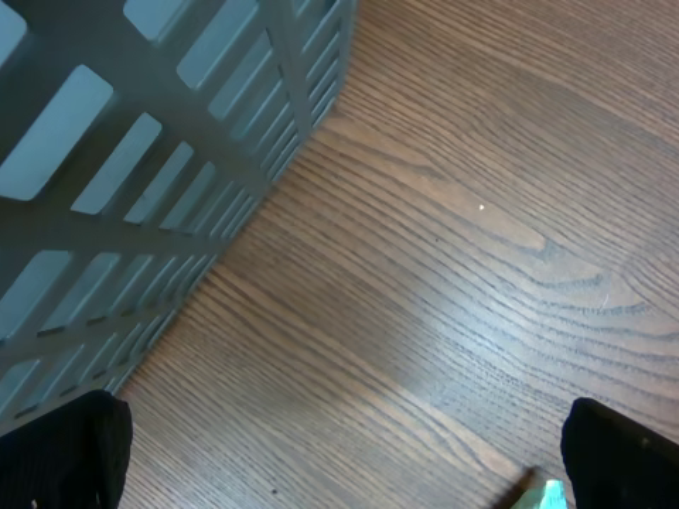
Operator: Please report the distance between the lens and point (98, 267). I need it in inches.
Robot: Somewhere near 5.7 inches.
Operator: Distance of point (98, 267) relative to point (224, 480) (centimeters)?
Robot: About 19.2 centimeters.
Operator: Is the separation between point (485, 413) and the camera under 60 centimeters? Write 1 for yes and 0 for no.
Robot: 1
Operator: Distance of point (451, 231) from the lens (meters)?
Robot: It's about 0.282 meters away.
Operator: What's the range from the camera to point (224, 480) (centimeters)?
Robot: I'd say 28.1 centimeters.
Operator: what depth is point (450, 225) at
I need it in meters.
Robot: 0.282 meters, roughly.
